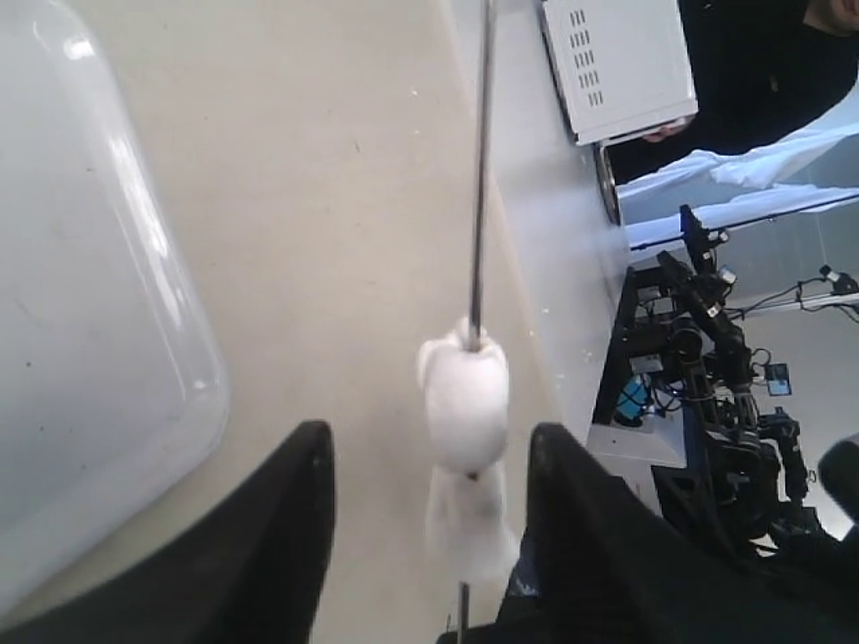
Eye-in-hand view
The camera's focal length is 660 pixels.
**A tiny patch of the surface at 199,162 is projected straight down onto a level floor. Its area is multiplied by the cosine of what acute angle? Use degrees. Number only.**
0

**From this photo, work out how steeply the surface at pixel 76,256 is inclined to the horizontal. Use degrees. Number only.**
1

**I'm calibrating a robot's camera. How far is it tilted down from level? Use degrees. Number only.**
23

